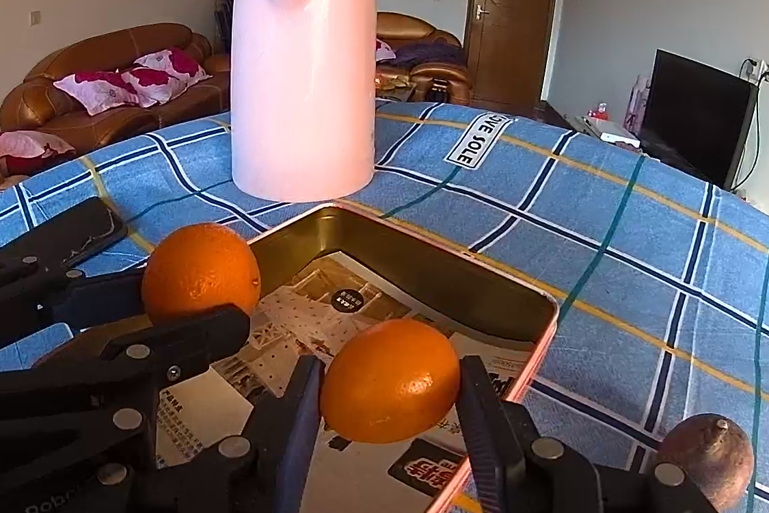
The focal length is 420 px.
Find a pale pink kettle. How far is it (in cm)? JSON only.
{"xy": [303, 1], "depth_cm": 26.5}
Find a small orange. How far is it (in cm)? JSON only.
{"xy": [390, 384], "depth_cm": 10.1}
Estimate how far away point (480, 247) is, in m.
0.31
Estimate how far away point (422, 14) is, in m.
3.67
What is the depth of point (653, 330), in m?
0.24
